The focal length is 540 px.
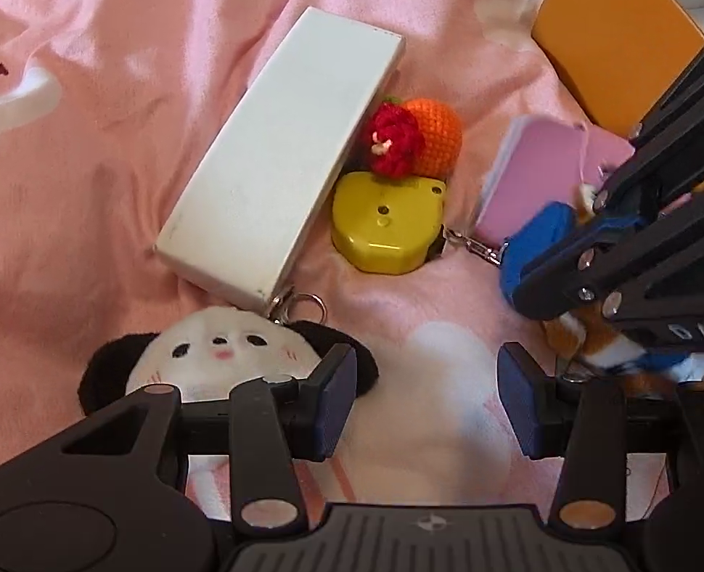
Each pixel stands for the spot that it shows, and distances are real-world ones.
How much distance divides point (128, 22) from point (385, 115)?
0.558ft

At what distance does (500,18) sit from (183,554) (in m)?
0.352

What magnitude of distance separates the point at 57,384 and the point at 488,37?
0.993 ft

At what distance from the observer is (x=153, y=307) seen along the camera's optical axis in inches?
9.53

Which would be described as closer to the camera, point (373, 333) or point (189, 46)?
point (373, 333)

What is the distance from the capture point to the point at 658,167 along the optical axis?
0.469ft

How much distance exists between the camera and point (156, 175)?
0.259m

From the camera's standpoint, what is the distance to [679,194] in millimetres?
143

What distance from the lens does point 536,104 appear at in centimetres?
29.6

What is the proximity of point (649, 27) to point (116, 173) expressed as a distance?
28.4 centimetres

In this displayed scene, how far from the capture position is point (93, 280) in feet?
0.714

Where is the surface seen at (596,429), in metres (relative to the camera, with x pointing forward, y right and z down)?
(0.079, 0.039, 0.024)

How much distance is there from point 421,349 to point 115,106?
0.204 metres

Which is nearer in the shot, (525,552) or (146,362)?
(525,552)

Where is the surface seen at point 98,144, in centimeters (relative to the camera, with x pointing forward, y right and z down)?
(24.0, -12.7, -6.5)

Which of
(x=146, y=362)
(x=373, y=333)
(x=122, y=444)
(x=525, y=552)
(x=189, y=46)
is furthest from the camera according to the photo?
(x=189, y=46)

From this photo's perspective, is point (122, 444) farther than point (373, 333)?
No

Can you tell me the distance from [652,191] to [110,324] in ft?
0.725

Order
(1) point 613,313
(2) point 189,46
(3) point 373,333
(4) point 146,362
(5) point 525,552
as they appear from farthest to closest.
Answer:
(2) point 189,46
(3) point 373,333
(4) point 146,362
(1) point 613,313
(5) point 525,552

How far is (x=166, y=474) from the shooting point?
78 millimetres

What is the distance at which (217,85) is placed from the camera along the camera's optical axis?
0.883 ft

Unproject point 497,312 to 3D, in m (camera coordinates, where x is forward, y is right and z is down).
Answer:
(0.224, 0.061, 0.012)

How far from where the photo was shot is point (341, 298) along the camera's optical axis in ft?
0.798
